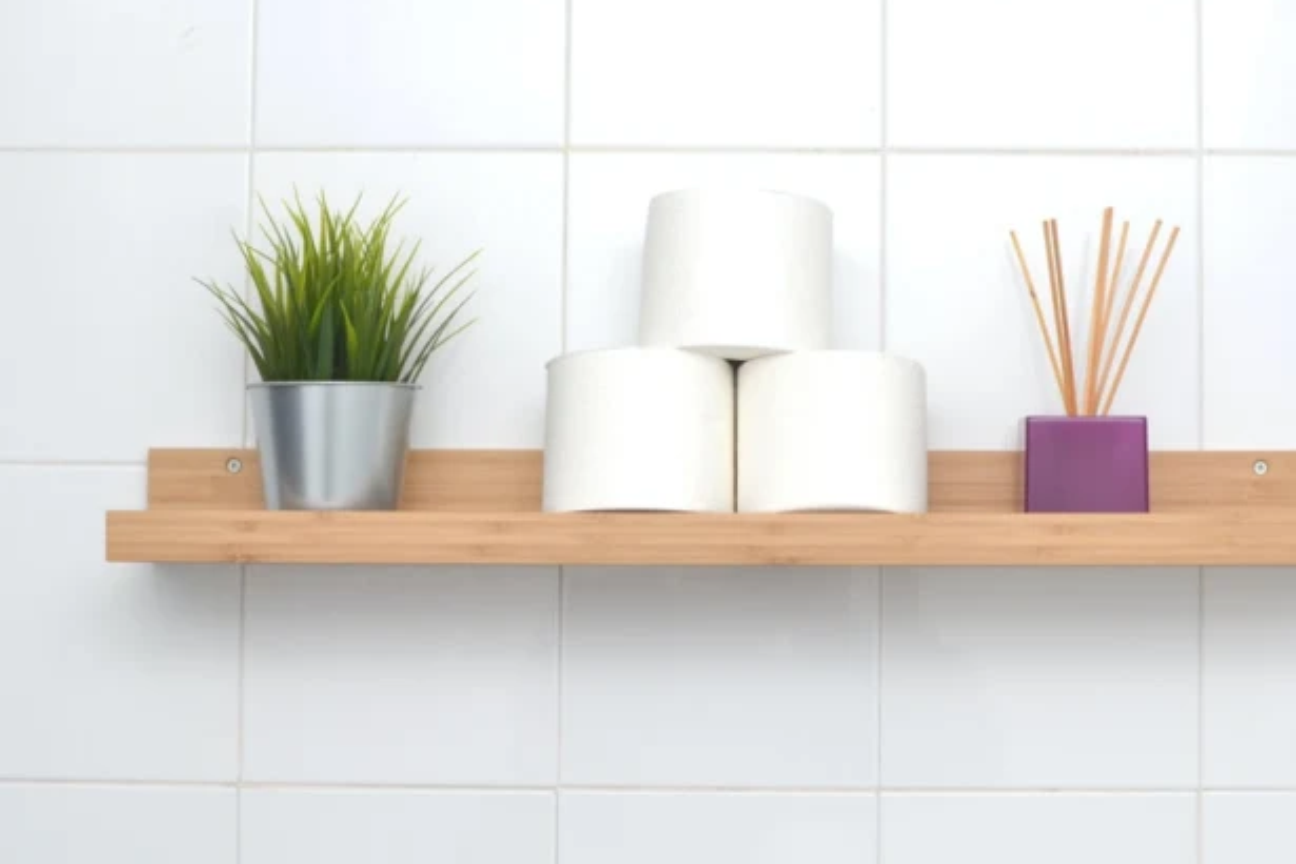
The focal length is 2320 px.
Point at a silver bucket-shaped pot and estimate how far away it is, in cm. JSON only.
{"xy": [334, 443], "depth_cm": 138.3}
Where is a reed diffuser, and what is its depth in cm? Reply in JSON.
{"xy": [1090, 390], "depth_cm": 142.6}
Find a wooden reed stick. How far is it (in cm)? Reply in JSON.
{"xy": [1096, 317], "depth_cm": 144.1}
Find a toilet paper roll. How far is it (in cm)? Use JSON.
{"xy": [736, 272], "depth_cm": 136.7}
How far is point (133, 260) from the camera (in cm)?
148.7
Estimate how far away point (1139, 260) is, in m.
1.485
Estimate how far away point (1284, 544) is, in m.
1.368
